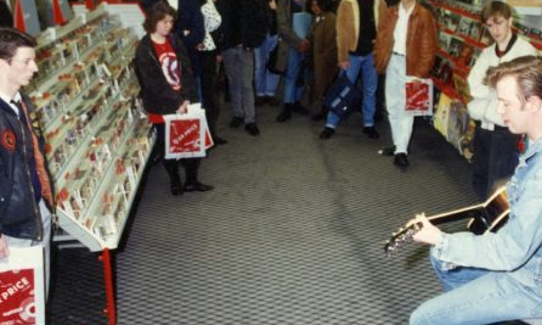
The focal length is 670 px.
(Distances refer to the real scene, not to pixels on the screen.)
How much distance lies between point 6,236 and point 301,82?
544cm

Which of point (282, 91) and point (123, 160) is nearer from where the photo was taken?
point (123, 160)

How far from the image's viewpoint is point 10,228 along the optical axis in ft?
9.68

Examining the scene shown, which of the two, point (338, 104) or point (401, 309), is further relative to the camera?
point (338, 104)

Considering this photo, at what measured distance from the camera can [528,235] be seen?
2259 mm

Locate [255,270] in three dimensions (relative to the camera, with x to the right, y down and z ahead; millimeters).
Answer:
(-96, 690, 4262)

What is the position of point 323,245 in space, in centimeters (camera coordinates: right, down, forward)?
(37, 57, 462)

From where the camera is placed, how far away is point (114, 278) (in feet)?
13.7

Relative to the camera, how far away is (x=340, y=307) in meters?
3.83

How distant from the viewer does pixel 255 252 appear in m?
4.52

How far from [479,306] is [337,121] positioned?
467cm

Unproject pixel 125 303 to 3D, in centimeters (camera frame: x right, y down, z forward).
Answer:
(-84, 82, 390)

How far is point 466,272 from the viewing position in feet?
9.42

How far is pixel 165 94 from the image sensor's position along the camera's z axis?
5.04m

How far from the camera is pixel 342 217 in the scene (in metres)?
5.09

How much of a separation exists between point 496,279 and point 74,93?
129 inches

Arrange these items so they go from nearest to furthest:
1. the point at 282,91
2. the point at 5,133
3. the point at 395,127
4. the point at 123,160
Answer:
the point at 5,133 → the point at 123,160 → the point at 395,127 → the point at 282,91

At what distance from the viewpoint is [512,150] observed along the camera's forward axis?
421 cm

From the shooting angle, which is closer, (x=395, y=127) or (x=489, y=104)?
(x=489, y=104)

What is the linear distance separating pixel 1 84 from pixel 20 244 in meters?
0.71

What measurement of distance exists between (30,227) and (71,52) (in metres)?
2.55

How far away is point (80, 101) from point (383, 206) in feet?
7.98

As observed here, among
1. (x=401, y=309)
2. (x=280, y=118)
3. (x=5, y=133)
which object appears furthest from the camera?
(x=280, y=118)
